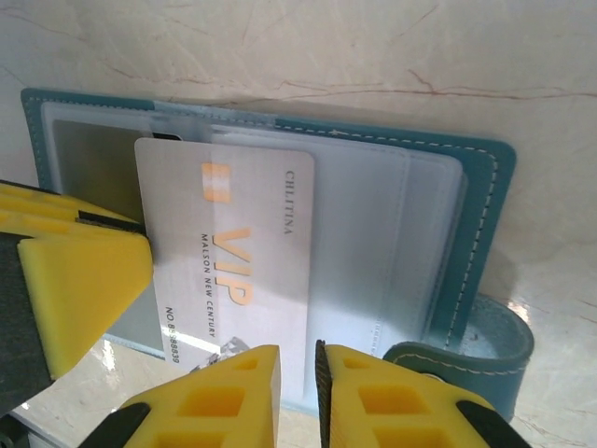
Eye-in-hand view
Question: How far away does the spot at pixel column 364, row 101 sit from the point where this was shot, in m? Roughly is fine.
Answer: It's 0.09m away.

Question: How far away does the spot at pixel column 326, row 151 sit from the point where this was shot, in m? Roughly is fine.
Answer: It's 0.09m away.

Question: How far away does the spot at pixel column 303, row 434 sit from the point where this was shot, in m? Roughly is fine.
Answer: It's 0.15m away.

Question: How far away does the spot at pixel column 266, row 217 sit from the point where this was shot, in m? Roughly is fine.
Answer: It's 0.10m away.

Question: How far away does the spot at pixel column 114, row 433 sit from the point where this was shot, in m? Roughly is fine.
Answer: It's 0.05m away.

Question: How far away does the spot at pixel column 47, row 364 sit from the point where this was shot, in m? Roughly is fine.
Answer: It's 0.09m away.

